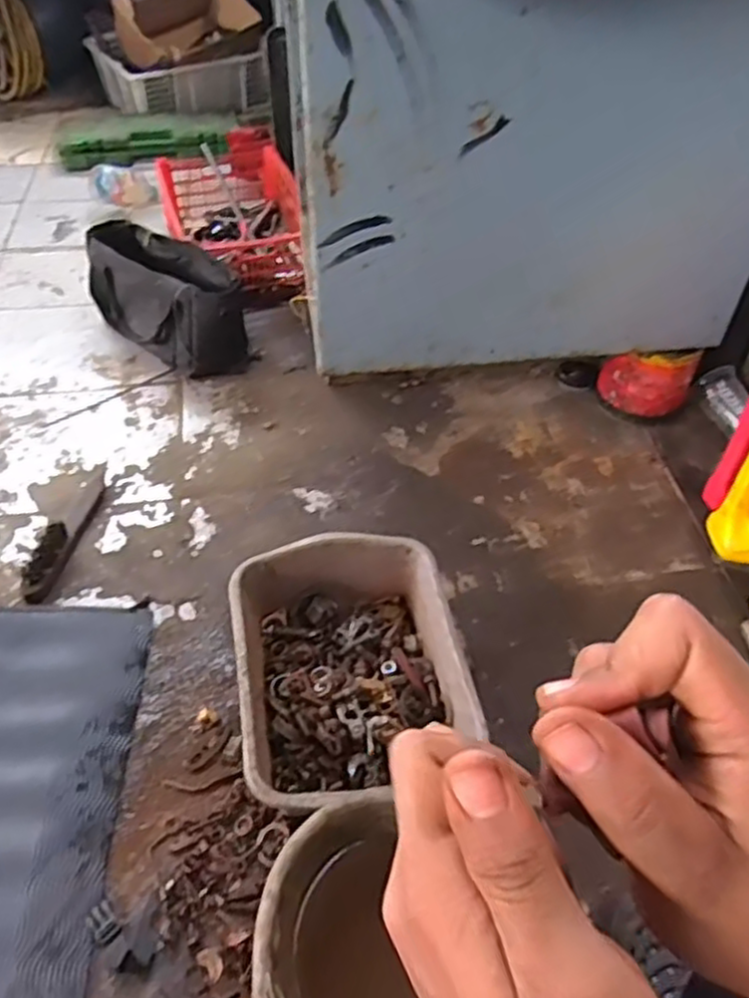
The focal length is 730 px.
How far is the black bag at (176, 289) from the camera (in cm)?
139.5
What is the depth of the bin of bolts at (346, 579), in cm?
92.2
